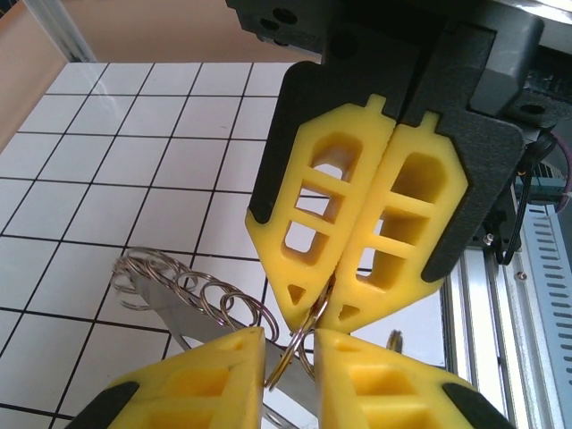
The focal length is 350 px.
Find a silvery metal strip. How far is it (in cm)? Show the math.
Position in the image: (60, 20)
Edges: (50, 38), (73, 20)
Apparent span = √((73 − 50)² + (38 − 20)²) = 29 px
True span ≈ 5.9 cm
Distance = focal length × true span / apparent span = 350 × 5.9 / 29 = 71.2 cm
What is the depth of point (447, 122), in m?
0.075
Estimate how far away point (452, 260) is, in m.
0.085
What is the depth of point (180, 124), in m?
0.587
